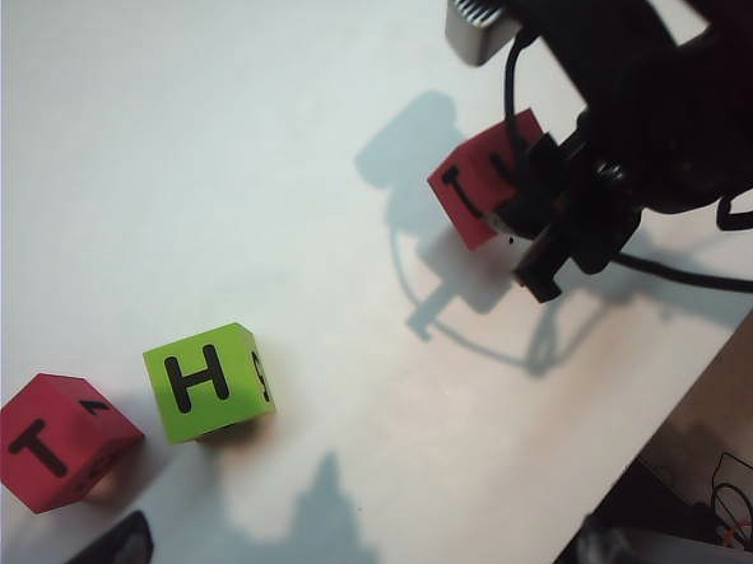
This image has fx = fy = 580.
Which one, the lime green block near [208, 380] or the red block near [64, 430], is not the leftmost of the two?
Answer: the lime green block
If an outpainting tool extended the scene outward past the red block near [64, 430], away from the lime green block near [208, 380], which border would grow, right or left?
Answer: left
